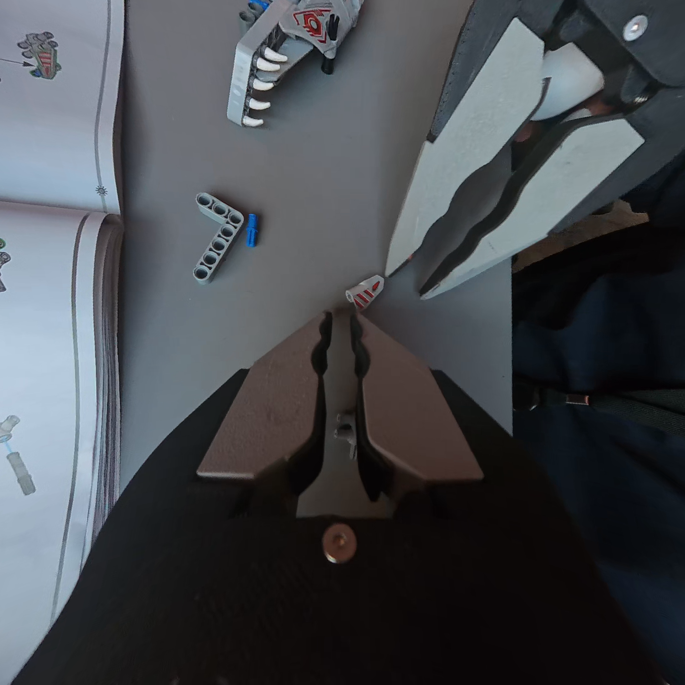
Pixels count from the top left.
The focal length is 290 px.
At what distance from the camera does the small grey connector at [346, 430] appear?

About 0.154 m

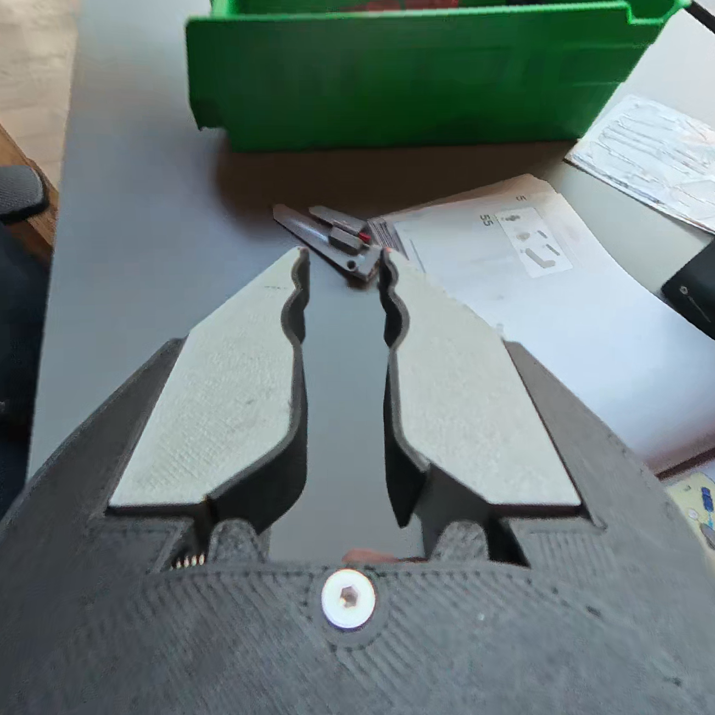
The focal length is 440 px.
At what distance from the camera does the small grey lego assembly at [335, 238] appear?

About 0.273 m

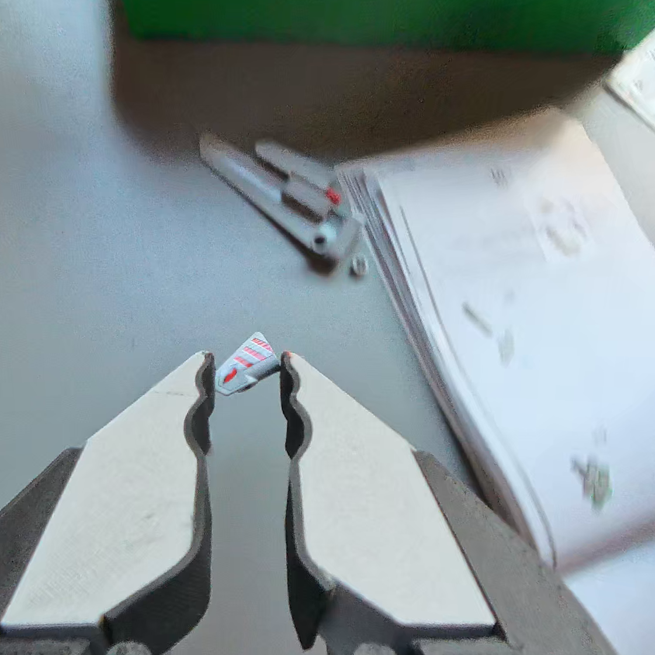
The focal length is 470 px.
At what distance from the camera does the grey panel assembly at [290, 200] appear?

About 0.229 m

